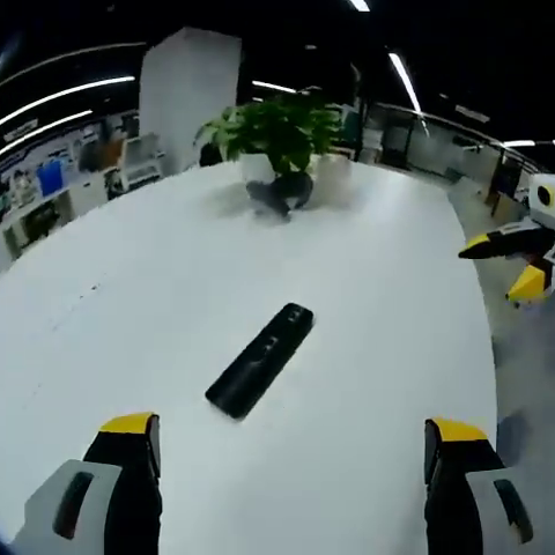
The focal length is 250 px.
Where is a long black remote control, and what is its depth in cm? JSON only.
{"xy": [253, 370], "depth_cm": 22.3}
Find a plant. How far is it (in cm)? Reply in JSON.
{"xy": [287, 127], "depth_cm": 45.2}
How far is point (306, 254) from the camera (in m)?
0.410
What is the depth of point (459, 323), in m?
0.303
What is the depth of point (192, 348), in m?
0.252
